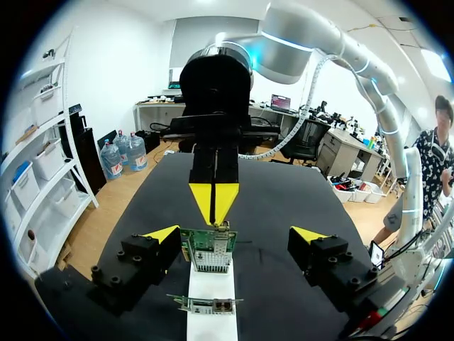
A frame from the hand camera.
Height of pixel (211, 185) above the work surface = 0.19 metres
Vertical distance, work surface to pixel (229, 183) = 0.20 metres
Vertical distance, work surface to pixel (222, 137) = 0.23 metres
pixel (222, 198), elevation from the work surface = 0.19 metres
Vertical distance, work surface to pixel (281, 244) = 0.00 metres
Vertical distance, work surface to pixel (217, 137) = 0.23 metres
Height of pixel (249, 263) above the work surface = 0.00 metres
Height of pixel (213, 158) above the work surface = 0.21 metres
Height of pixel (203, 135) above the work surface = 0.23 metres
